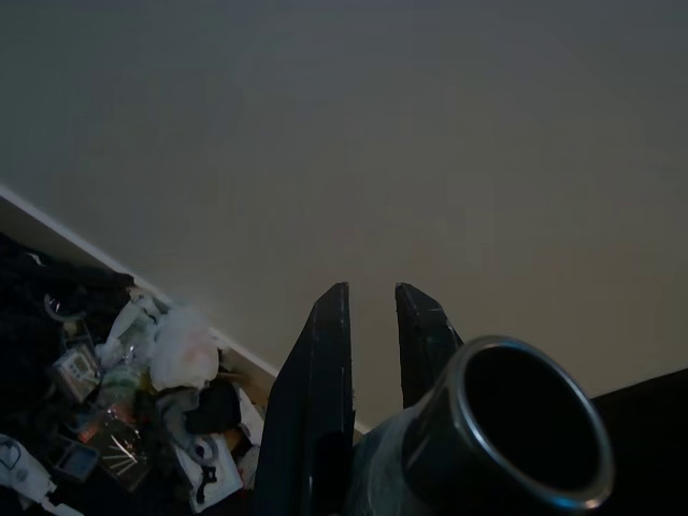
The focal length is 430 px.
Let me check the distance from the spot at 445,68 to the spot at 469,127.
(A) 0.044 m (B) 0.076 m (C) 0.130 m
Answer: (B)
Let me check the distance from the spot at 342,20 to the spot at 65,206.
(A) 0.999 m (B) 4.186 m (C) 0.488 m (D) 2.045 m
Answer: (C)
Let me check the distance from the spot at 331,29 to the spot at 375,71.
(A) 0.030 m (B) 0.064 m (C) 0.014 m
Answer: (B)
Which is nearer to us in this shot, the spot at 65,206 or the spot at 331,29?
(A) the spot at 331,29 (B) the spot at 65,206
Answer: (A)
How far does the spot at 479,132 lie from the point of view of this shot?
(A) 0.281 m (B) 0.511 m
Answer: (B)
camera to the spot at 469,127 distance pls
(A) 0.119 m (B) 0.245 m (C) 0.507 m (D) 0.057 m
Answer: (C)
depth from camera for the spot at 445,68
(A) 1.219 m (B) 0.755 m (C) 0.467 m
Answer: (C)
